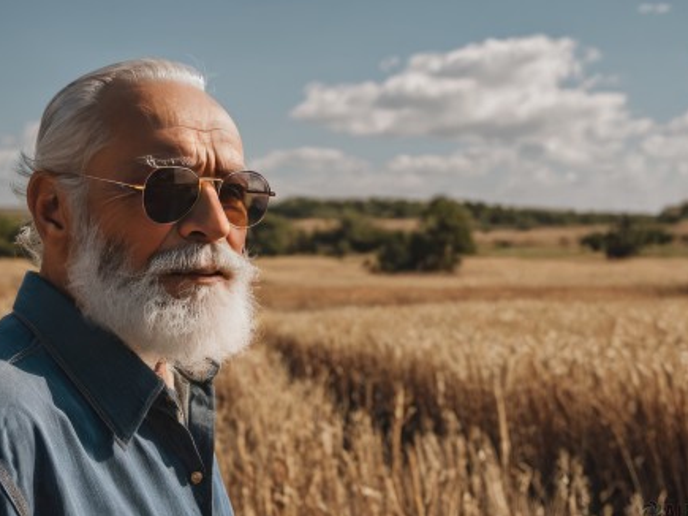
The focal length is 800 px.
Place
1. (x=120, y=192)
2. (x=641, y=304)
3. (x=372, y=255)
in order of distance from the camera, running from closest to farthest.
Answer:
(x=120, y=192) < (x=641, y=304) < (x=372, y=255)

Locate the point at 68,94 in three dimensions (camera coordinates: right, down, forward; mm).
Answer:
(-626, -372, 1787)

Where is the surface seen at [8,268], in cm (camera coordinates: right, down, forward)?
(-1921, 59, 4484)

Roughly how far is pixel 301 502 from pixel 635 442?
2883 millimetres

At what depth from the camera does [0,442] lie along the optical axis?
46.1 inches

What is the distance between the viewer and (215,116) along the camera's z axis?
191 cm

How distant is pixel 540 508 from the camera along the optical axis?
10.6 ft

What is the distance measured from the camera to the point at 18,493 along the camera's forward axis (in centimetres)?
117

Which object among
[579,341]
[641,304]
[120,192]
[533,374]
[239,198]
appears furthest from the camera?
[641,304]

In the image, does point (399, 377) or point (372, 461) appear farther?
point (399, 377)

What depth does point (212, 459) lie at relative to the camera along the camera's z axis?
69.1 inches

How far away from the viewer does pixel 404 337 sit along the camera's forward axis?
9454mm

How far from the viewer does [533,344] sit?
713cm

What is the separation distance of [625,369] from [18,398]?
510 cm

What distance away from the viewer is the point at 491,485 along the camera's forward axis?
11.0ft

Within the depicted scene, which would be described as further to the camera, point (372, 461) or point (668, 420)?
point (668, 420)

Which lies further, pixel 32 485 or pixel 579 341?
pixel 579 341

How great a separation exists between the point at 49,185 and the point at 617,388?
4640 mm

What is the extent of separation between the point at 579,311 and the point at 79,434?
551 inches

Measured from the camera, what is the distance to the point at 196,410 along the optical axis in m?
1.87

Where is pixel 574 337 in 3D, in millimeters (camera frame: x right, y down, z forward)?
(2199, 762, 7683)

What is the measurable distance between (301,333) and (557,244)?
62649mm

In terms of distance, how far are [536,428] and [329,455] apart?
2.78 metres
